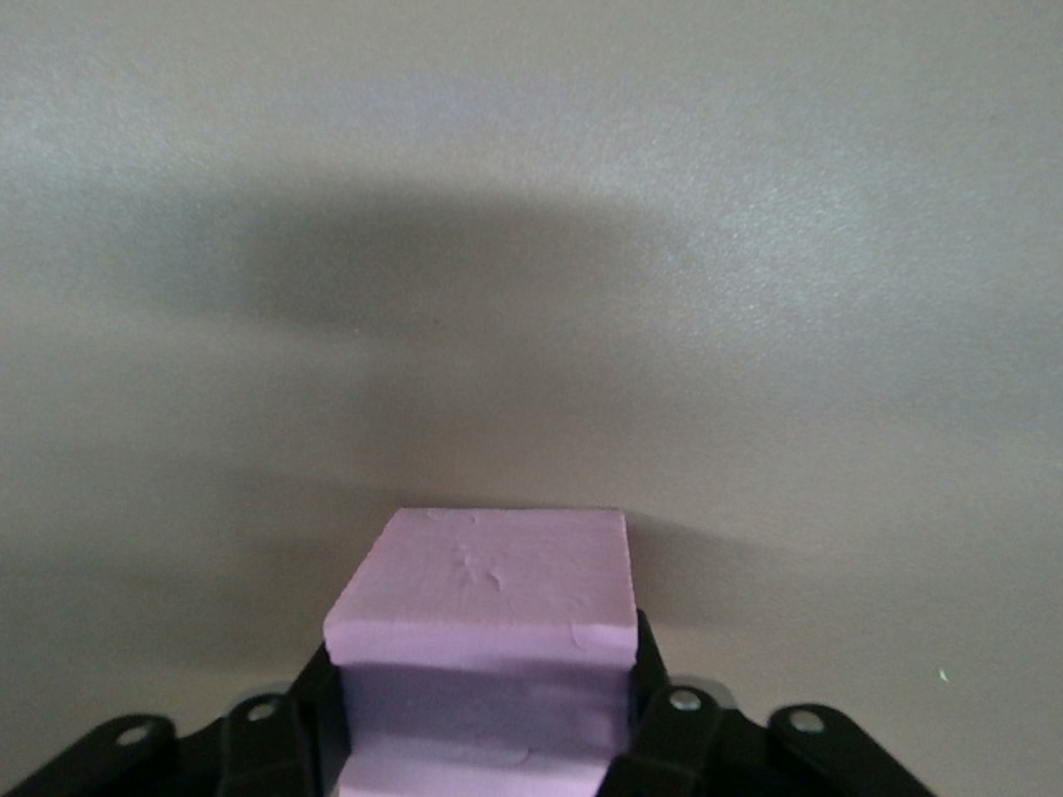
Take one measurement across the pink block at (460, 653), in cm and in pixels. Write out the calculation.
Actual span ≈ 6.1 cm
Opposite edges: (329, 653), (635, 653)
Apparent span = 635 − 329 = 306 px
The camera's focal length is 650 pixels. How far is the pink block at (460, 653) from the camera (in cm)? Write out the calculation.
Depth = focal length × actual span ÷ apparent span = 650 × 6.1 ÷ 306 = 13.0 cm
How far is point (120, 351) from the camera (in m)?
0.17
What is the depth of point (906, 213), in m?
0.15
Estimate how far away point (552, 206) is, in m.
0.16
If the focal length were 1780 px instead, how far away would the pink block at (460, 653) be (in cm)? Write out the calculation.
Depth = focal length × actual span ÷ apparent span = 1780 × 6.1 ÷ 306 = 35.5 cm
